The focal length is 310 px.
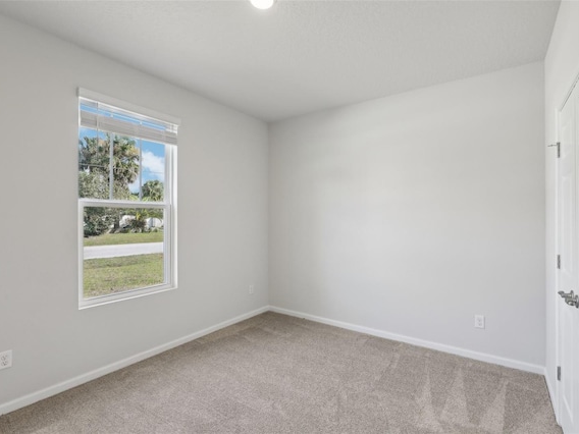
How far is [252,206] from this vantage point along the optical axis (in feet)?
13.7

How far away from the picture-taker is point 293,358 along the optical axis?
9.51 ft

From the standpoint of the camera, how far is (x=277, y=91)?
130 inches

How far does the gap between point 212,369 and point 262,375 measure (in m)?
0.46

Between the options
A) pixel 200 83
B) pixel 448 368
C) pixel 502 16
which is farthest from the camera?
pixel 200 83

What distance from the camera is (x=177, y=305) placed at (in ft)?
10.6

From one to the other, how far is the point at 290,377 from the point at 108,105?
2.73 meters

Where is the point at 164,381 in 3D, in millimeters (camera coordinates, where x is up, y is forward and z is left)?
(-1321, 2521, 998)

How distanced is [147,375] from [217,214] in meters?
1.74

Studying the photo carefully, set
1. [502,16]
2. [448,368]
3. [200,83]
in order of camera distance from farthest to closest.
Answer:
1. [200,83]
2. [448,368]
3. [502,16]

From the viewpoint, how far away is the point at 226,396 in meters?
2.29

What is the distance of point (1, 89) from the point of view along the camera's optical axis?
83.6 inches

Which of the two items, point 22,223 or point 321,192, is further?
point 321,192

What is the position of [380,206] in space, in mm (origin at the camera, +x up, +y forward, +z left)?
(121, 3407, -1022)

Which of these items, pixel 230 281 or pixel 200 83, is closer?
pixel 200 83

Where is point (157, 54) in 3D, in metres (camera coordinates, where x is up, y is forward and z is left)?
(1.35, 2.60, 1.09)

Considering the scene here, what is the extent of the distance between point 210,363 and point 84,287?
4.07 ft

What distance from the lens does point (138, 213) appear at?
2.99m

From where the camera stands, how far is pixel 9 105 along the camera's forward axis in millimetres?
2157

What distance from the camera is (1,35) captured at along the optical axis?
212cm

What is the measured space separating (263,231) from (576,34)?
11.7 ft

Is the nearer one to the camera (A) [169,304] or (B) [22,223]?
(B) [22,223]

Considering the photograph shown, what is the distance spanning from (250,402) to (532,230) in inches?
105
